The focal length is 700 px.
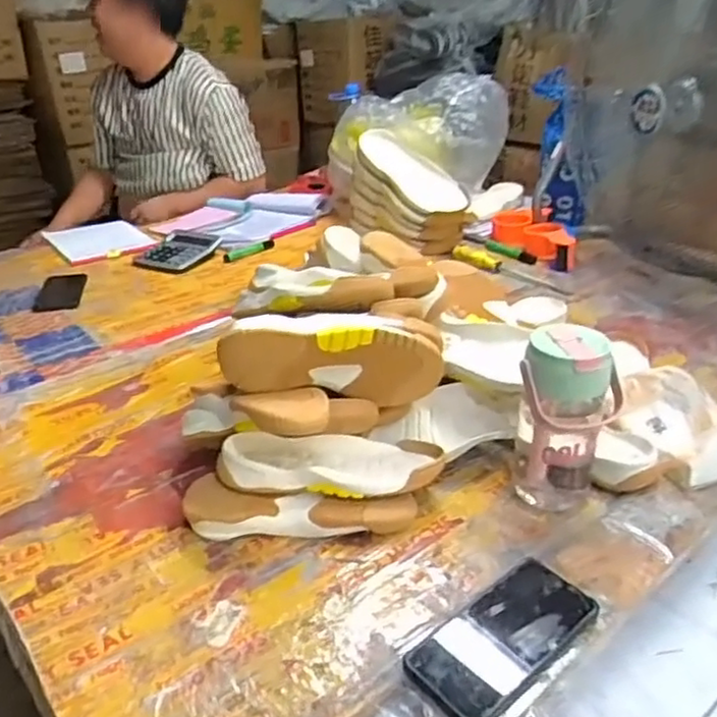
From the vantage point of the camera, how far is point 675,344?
1.14 meters

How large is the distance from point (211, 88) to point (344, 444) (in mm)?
1307

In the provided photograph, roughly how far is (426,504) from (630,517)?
20.8 cm

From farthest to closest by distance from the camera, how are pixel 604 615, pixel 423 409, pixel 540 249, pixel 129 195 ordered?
pixel 129 195 > pixel 540 249 > pixel 423 409 > pixel 604 615

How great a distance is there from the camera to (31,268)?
1431mm

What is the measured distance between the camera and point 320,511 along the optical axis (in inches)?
27.76

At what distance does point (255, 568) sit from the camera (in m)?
0.67

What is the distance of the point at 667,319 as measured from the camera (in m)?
1.19

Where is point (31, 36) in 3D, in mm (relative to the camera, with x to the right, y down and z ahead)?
(-1114, -1096, 2393)

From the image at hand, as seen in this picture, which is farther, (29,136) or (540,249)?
(29,136)

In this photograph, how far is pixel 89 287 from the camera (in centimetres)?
135.2

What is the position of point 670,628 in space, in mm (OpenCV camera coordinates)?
(291, 252, 657)

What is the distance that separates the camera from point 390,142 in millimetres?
1444

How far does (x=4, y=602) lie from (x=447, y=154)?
128.4cm

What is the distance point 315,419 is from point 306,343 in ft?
0.26

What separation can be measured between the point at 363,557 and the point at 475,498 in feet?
0.49

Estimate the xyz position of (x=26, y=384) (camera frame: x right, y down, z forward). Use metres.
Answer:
(-0.471, 0.037, 1.000)

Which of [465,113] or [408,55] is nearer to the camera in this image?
[465,113]

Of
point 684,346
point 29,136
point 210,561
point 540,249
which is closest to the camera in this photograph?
point 210,561

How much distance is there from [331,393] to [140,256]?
2.845 feet

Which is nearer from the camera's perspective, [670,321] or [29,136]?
[670,321]

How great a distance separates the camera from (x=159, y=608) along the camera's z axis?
629mm

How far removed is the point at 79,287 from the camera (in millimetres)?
1352
